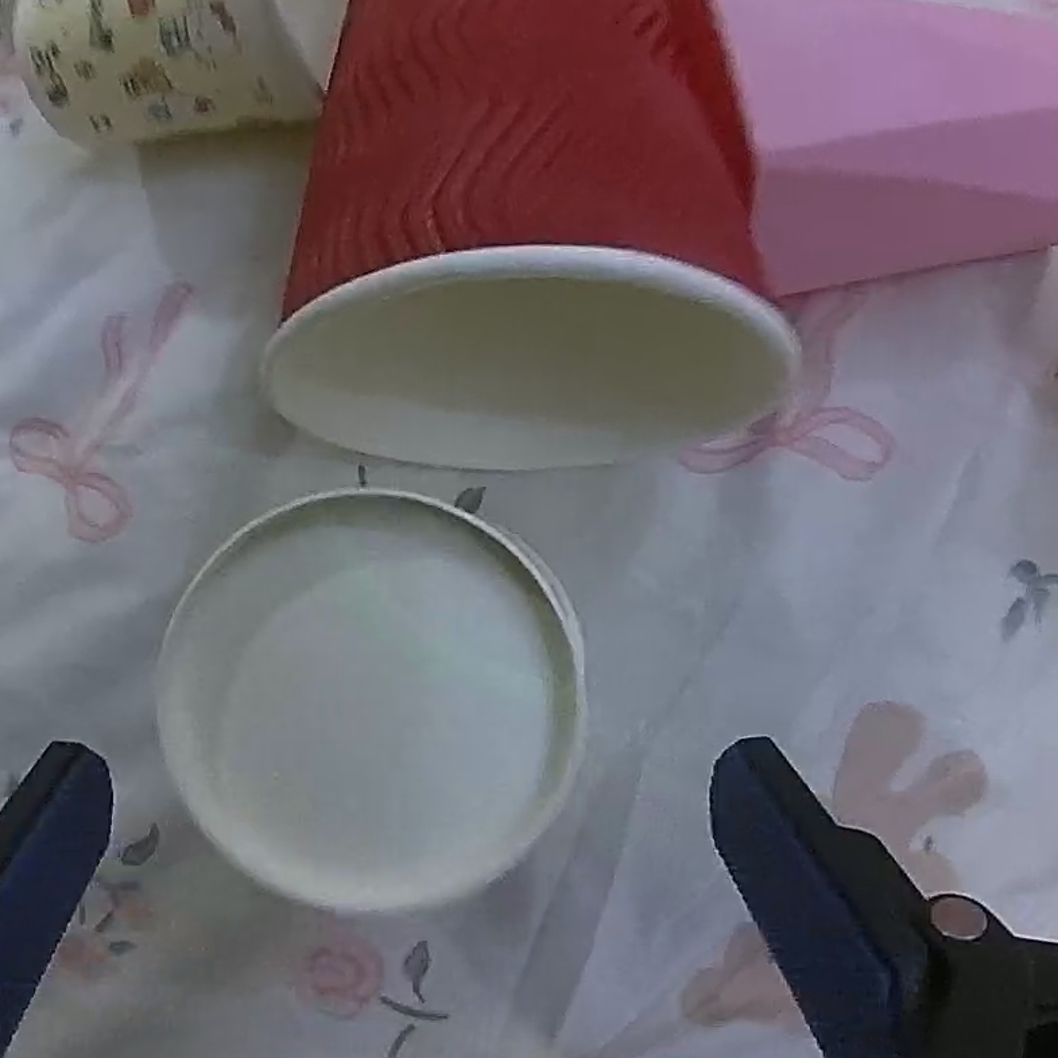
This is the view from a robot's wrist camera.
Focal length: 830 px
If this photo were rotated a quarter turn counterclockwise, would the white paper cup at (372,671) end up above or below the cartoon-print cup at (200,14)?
above

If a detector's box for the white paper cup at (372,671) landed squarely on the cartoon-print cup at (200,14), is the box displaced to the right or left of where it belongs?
left

